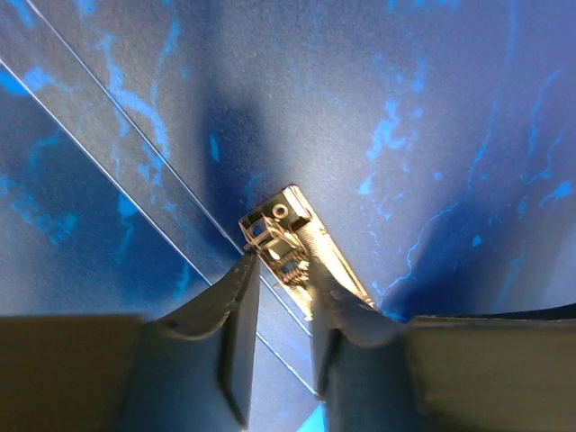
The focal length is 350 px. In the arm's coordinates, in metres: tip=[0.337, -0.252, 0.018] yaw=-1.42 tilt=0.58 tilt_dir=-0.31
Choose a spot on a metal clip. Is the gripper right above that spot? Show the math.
Metal clip: at (283, 229)
Going straight down, the gripper lands at: (282, 261)
Gap right in the picture ≈ 0.000 m
Gap up in the picture ≈ 0.015 m
Picture right, in the arm's axes = (cos(yaw), sin(yaw)) = (cos(-1.42), sin(-1.42)) = (0.150, -0.989)
Picture up, in the arm's axes = (-sin(yaw), cos(yaw)) = (0.989, 0.150)
Move = gap right × picture right + gap up × picture up = 0.000 × (0.150, -0.989) + 0.015 × (0.989, 0.150) = (0.015, 0.002) m
New position = tip + move = (0.337, -0.252) + (0.015, 0.002) = (0.352, -0.250) m
Distance to move = √(0.015² + 0.002²) = 0.015 m
Lined up (within 0.02 m)? 0.015 < 0.02, so yes
